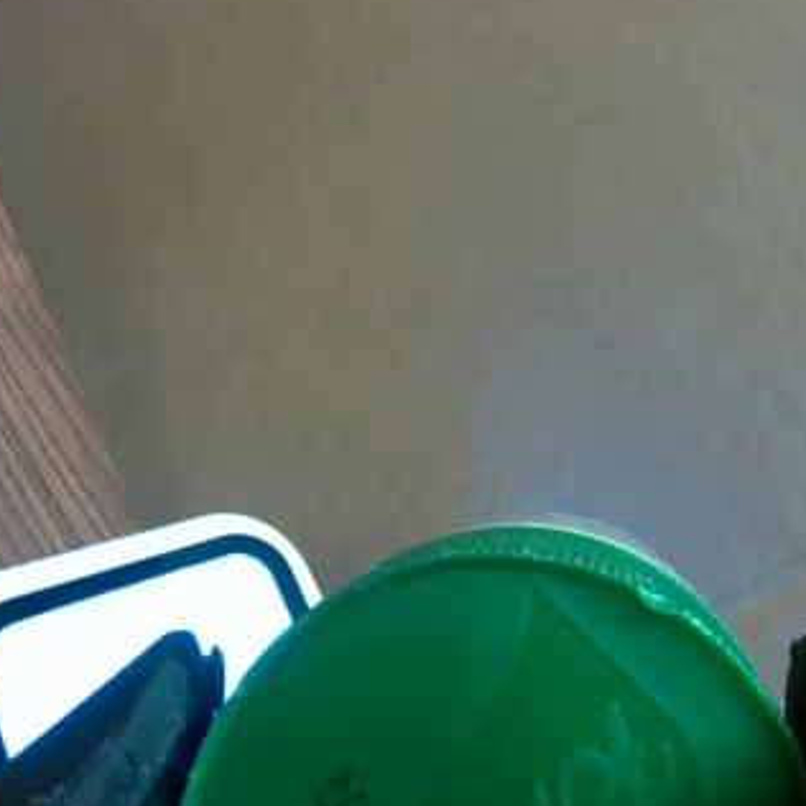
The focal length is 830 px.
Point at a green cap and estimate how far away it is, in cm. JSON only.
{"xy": [513, 695], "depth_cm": 8.3}
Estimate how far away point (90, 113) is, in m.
0.363
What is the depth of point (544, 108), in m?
0.272
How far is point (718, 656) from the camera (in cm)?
8.5
